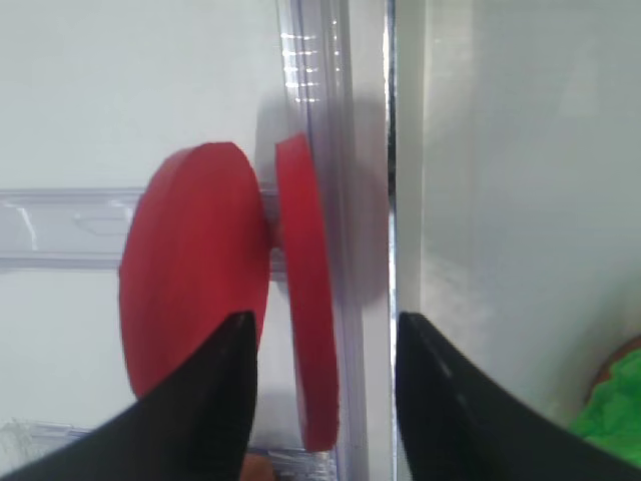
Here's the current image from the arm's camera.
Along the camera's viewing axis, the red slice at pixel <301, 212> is 10.6 cm out.
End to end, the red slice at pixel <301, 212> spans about 7.8 cm.
